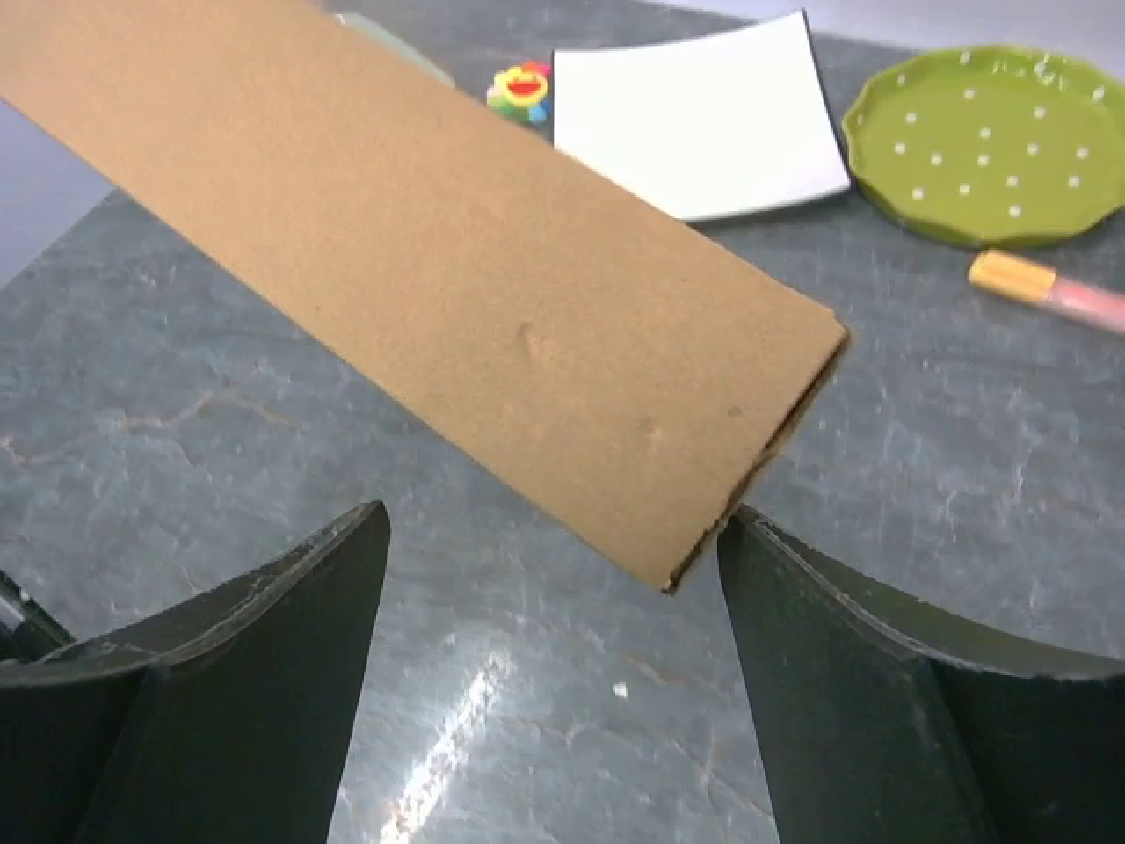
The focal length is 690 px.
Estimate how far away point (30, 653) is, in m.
0.421
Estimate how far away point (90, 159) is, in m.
0.155
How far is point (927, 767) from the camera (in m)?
0.066
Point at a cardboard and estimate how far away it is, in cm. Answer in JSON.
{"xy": [619, 368], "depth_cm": 12.9}
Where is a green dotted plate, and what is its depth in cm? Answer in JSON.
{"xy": [981, 145], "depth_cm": 48.3}
